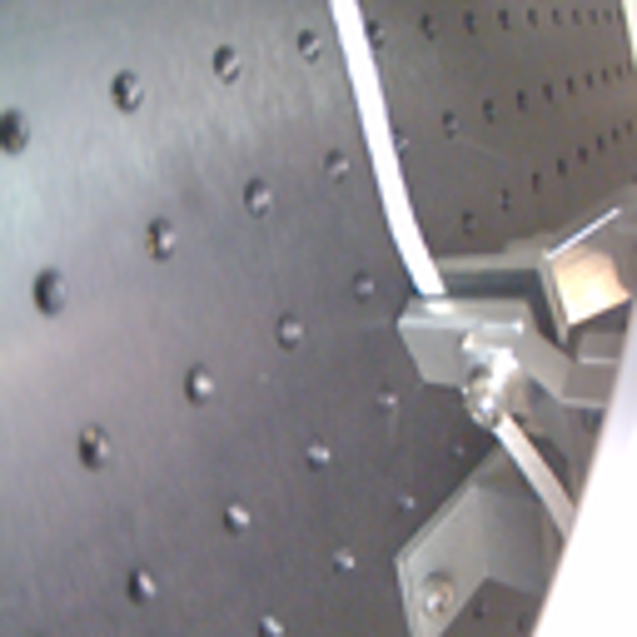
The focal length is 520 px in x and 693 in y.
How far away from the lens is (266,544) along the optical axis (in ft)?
0.389

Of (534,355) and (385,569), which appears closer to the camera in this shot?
(534,355)

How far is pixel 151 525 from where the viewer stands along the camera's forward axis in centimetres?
10.2

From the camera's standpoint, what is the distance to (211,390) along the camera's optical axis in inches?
4.37

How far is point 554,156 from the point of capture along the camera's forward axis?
0.202 m

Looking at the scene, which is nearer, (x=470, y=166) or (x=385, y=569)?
(x=385, y=569)

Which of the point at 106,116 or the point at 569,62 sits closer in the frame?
the point at 106,116

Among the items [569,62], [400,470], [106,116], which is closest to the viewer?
[106,116]

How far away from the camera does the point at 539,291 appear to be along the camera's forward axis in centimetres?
11.8

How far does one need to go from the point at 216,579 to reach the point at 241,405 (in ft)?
0.100

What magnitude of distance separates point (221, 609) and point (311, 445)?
0.038 metres

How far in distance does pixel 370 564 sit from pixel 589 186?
0.173 metres

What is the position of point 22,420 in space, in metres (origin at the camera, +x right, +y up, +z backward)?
(-0.054, -0.014, -0.087)

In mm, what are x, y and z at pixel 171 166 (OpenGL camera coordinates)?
(-30, 24, -105)

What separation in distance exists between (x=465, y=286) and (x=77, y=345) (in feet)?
0.318

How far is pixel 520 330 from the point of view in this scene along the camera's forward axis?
11.0 centimetres

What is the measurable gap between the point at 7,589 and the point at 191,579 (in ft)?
0.129

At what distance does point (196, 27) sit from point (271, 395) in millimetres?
65

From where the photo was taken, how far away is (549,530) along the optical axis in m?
0.144

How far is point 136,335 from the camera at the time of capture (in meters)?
0.101

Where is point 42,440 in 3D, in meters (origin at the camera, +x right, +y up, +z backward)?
(-0.051, -0.017, -0.089)

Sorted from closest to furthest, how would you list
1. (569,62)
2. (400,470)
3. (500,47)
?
1. (400,470)
2. (500,47)
3. (569,62)

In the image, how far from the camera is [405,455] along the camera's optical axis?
0.146 metres
